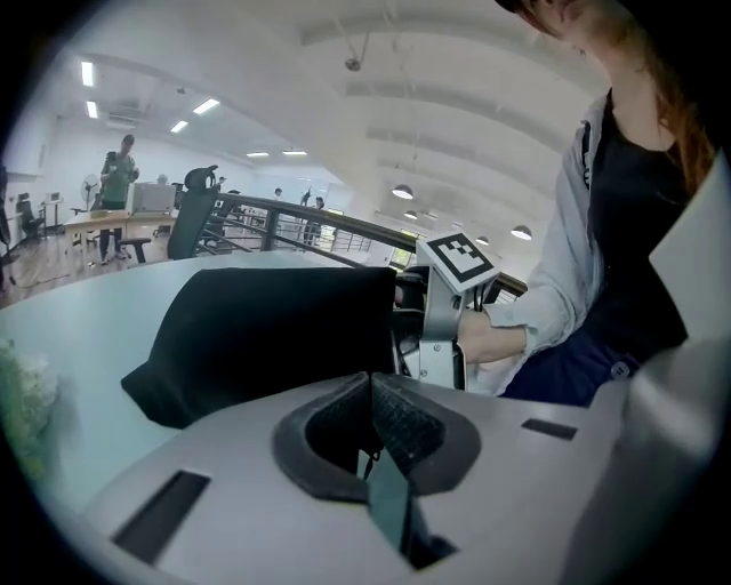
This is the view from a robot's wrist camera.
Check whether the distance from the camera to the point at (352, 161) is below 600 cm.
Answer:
yes
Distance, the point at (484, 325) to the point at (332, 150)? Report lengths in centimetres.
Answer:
My estimate is 422.1 cm.
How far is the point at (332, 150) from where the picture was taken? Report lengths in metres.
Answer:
Roughly 3.011 m from the viewpoint.
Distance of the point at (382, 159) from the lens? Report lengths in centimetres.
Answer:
It's roughly 410.2 cm from the lens.
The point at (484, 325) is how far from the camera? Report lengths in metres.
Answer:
Depth: 0.173 m.
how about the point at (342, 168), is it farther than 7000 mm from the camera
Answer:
no
